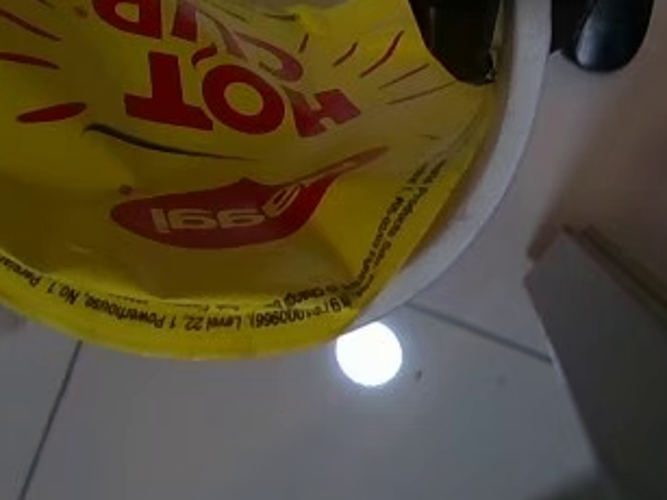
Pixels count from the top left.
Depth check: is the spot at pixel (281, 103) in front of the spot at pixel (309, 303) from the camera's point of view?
nope
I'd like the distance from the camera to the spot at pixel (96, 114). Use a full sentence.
As far as I can tell, the spot at pixel (96, 114) is 12.2 centimeters from the camera.
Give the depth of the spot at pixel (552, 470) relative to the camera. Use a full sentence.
As far as I can tell, the spot at pixel (552, 470) is 68.2 centimeters from the camera.
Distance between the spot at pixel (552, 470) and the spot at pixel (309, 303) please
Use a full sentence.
The spot at pixel (552, 470) and the spot at pixel (309, 303) sit about 63.7 centimeters from each other.
